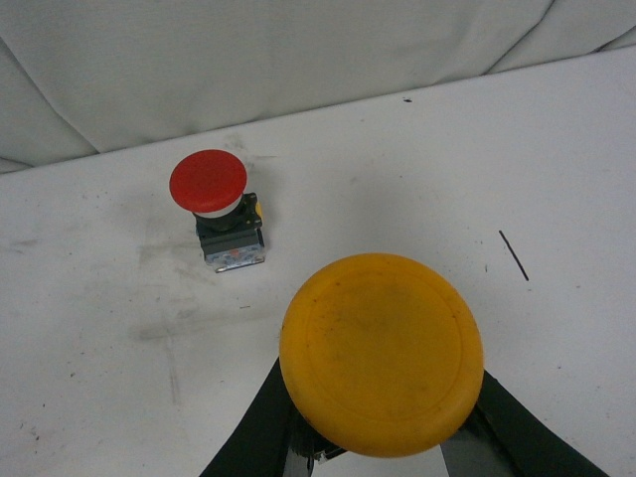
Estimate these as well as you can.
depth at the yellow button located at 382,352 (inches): 2.7
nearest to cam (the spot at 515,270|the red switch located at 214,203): red switch located at 214,203
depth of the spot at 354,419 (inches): 2.5
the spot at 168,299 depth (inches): 9.6
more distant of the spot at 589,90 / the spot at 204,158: spot at 589,90
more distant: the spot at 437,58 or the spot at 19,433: spot at 437,58
